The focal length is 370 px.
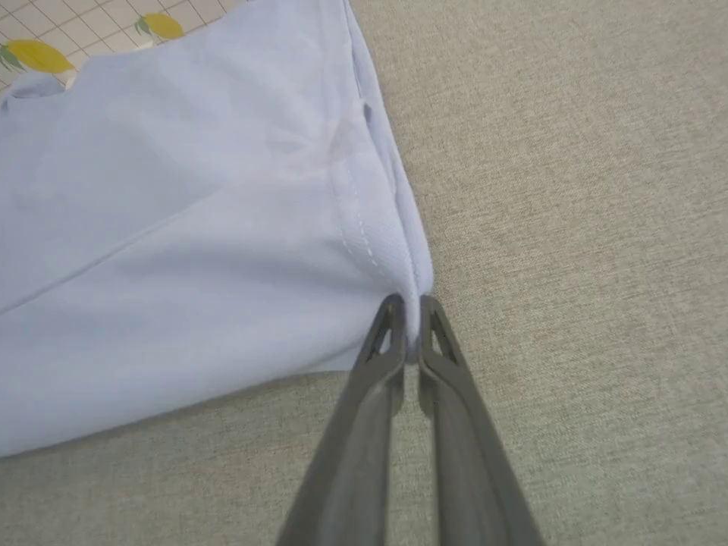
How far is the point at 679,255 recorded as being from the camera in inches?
5.25

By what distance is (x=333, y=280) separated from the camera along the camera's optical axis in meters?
0.152

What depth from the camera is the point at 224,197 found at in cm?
18.8

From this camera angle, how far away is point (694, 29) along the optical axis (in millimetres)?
168

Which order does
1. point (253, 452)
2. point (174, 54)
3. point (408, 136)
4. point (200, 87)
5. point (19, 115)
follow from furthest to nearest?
point (19, 115) → point (174, 54) → point (200, 87) → point (408, 136) → point (253, 452)

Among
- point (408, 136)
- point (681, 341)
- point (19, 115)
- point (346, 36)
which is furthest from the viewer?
point (19, 115)

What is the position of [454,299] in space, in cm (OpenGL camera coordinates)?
(3.7, -1.1, -15.2)

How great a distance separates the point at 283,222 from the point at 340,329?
0.173 ft

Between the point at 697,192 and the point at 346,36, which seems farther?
the point at 346,36

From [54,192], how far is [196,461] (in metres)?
0.195

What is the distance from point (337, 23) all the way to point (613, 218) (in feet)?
0.638

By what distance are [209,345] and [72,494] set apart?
9.9 centimetres

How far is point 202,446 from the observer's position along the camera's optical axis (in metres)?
0.165

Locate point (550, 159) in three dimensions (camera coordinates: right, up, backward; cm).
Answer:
(8.4, 5.1, -16.1)

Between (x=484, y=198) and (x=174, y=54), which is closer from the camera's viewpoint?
(x=484, y=198)

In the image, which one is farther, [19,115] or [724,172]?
[19,115]

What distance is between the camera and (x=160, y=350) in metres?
0.172

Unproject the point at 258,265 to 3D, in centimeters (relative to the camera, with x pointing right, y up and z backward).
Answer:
(-4.5, 0.3, -16.6)

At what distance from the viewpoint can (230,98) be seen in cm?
22.9

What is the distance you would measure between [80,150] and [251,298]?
0.605 ft

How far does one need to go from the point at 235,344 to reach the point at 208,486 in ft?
0.194

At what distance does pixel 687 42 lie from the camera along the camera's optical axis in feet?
0.545

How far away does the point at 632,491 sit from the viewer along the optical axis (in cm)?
11.6
